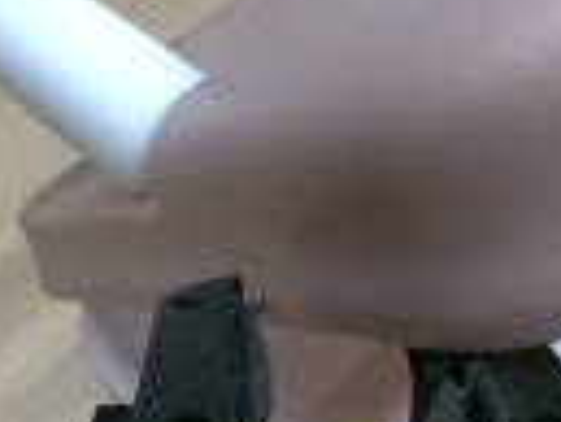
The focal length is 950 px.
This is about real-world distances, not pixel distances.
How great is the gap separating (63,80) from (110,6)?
0.36m

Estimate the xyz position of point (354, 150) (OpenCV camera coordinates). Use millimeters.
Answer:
(7, -5, 87)

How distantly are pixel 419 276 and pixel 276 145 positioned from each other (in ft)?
0.06

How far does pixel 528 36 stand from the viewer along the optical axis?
79mm

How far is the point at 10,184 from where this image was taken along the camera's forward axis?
15.66 inches

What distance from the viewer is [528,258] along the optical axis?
84 millimetres

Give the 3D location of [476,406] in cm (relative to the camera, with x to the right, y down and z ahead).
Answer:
(1.8, 1.8, 8.5)

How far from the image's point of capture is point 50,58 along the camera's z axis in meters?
0.12

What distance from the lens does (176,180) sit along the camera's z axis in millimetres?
114

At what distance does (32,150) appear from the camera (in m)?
0.41

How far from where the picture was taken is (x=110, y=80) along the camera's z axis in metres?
0.12

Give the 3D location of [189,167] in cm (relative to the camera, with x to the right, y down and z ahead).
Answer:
(-1.1, -0.5, 10.9)

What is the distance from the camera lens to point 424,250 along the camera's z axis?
0.287 feet

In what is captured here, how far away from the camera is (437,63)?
8.1 cm
